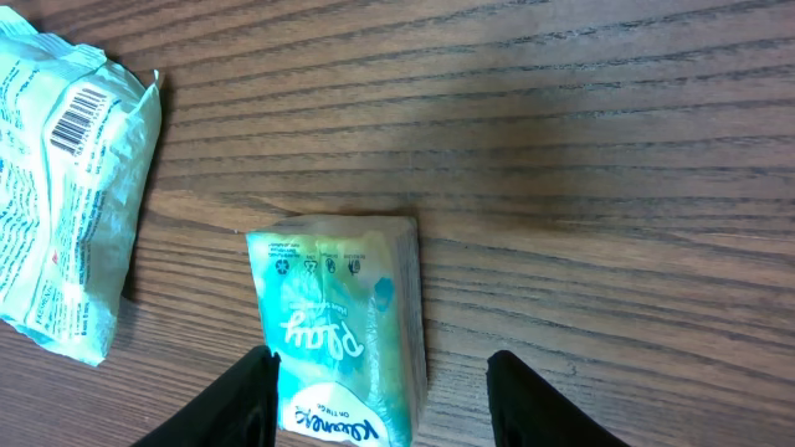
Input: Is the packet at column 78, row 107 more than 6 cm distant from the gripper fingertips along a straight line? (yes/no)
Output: Yes.
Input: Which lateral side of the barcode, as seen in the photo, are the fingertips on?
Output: Right.
